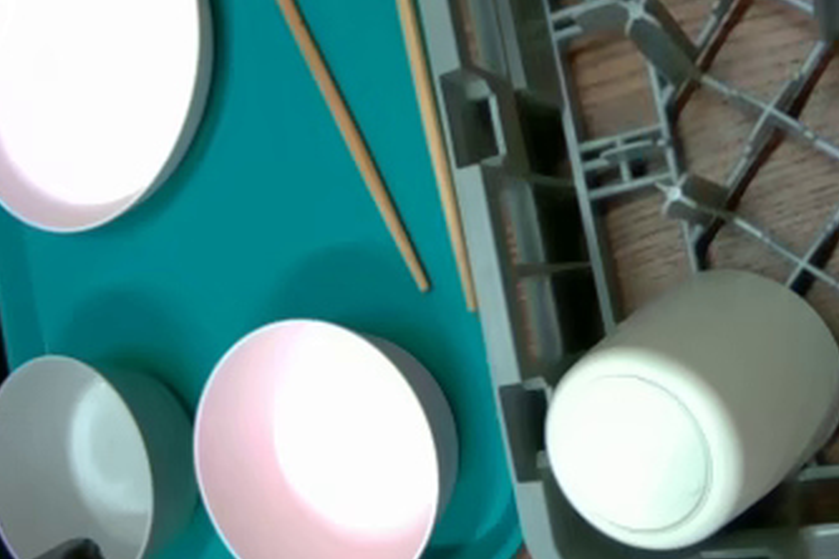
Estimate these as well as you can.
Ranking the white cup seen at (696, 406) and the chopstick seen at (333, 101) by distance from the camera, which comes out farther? chopstick
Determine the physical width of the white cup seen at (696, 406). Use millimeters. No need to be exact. 58
